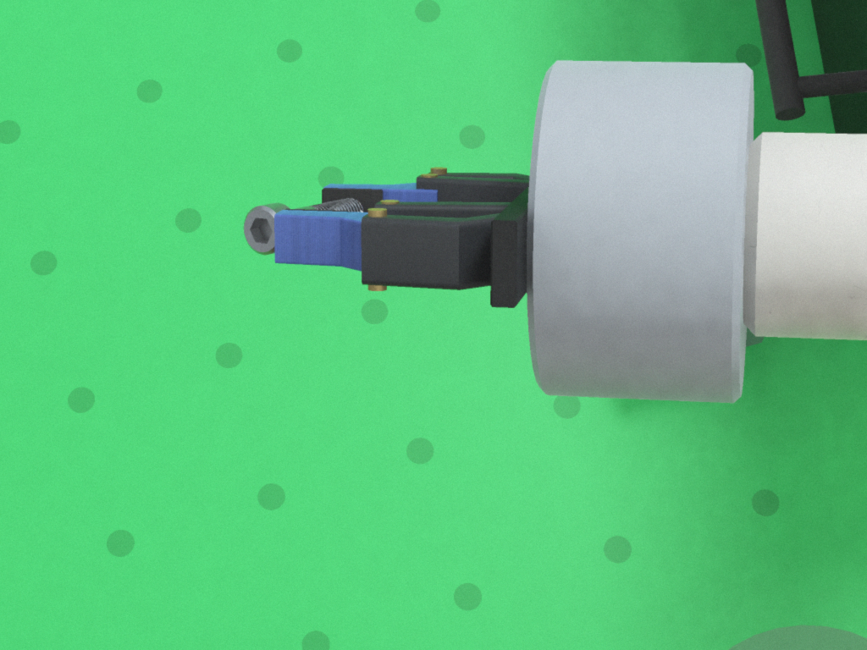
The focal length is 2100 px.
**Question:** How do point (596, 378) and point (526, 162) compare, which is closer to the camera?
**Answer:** point (596, 378)

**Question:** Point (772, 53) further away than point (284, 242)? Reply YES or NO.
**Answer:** YES

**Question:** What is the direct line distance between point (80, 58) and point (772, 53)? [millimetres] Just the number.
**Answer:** 276

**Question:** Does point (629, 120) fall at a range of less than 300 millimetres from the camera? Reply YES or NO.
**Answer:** NO

